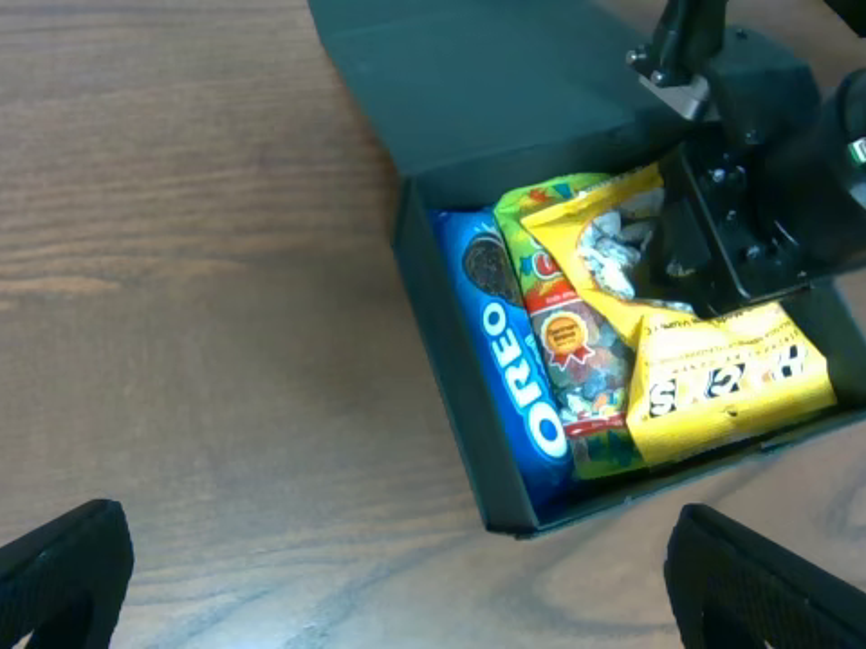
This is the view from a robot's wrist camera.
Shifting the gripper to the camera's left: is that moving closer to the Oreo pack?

no

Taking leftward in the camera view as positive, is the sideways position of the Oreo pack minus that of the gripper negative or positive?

negative

